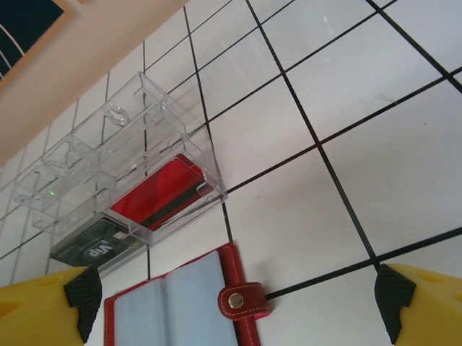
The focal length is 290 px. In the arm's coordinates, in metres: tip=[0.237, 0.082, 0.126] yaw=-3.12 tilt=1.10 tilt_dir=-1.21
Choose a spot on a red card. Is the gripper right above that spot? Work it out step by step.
Red card: at (159, 194)
Where the gripper would land: (342, 309)
Error right in the image ≈ -0.134 m
Error up in the image ≈ 0.103 m
Image right, in the arm's axes = (cos(yaw), sin(yaw)) = (cos(-3.12), sin(-3.12)) = (-1.000, -0.022)
Image up, in the arm's axes = (-sin(yaw), cos(yaw)) = (0.022, -1.000)
Move = error right × image right + error up × image up = -0.134 × (-1.000, -0.022) + 0.103 × (0.022, -1.000) = (0.136, -0.100) m
Goal = tip + move = (0.237, 0.082) + (0.136, -0.100) = (0.373, -0.018) m
Length of the move = √(0.136² + (-0.100)²) = 0.169 m
Lined up (within 0.02 m)? 0.169 ≥ 0.02, so no
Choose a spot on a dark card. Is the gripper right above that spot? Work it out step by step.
Dark card: at (97, 249)
Where the gripper would land: (342, 309)
Error right in the image ≈ -0.226 m
Error up in the image ≈ 0.069 m
Image right, in the arm's axes = (cos(yaw), sin(yaw)) = (cos(-3.12), sin(-3.12)) = (-1.000, -0.022)
Image up, in the arm's axes = (-sin(yaw), cos(yaw)) = (0.022, -1.000)
Move = error right × image right + error up × image up = -0.226 × (-1.000, -0.022) + 0.069 × (0.022, -1.000) = (0.228, -0.064) m
Goal = tip + move = (0.237, 0.082) + (0.228, -0.064) = (0.465, 0.018) m
Length of the move = √(0.228² + (-0.064)²) = 0.237 m
Lined up (within 0.02 m)? 0.237 ≥ 0.02, so no
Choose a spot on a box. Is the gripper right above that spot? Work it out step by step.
Box: at (123, 173)
Where the gripper would land: (342, 309)
Error right in the image ≈ -0.250 m
Error up in the image ≈ 0.183 m
Image right, in the arm's axes = (cos(yaw), sin(yaw)) = (cos(-3.12), sin(-3.12)) = (-1.000, -0.022)
Image up, in the arm's axes = (-sin(yaw), cos(yaw)) = (0.022, -1.000)
Move = error right × image right + error up × image up = -0.250 × (-1.000, -0.022) + 0.183 × (0.022, -1.000) = (0.254, -0.177) m
Goal = tip + move = (0.237, 0.082) + (0.254, -0.177) = (0.491, -0.095) m
Length of the move = √(0.254² + (-0.177)²) = 0.310 m
Lined up (within 0.02 m)? 0.310 ≥ 0.02, so no
